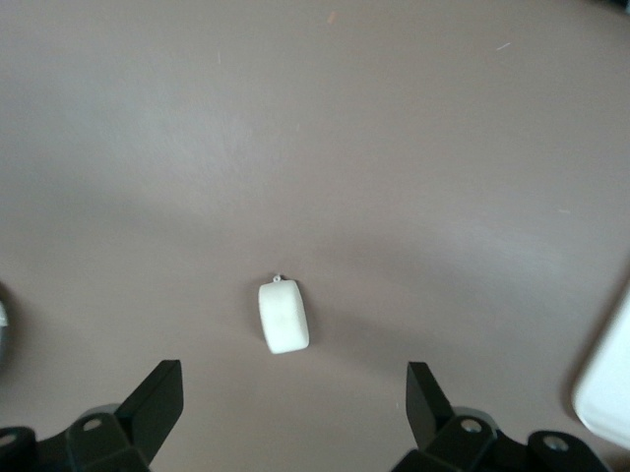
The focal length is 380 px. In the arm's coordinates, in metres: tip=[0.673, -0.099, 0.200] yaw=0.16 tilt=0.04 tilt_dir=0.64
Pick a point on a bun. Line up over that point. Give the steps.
Bun: pixel (283, 315)
Where the gripper would land: (300, 295)
Offset right in the image: about -0.015 m
Offset up in the image: about -0.015 m
Image right, in the arm's axes = (cos(yaw), sin(yaw)) = (cos(0.16), sin(0.16)) = (0.987, 0.159)
Image up, in the arm's axes = (-sin(yaw), cos(yaw)) = (-0.159, 0.987)
Move = offset right * image right + offset up * image up = -0.015 * (0.987, 0.159) + (-0.015) * (-0.159, 0.987) = (-0.012, -0.017) m
Target = tip + move = (0.673, -0.099) + (-0.012, -0.017) = (0.661, -0.116) m
Distance to move = sqrt((-0.012)^2 + (-0.017)^2) = 0.021 m
Already lined up (within 0.02 m)? 0.021 >= 0.02, so no
